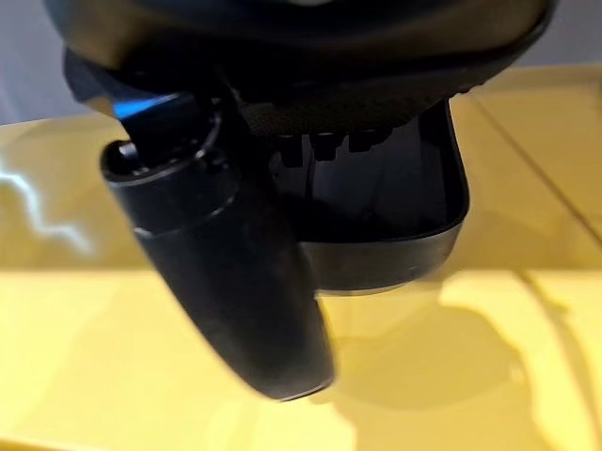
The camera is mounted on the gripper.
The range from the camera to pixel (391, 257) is 10.6 cm.
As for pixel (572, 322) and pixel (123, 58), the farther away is pixel (572, 322).
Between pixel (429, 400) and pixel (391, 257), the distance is 6.1 cm.
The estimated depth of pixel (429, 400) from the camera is 11.4 cm.
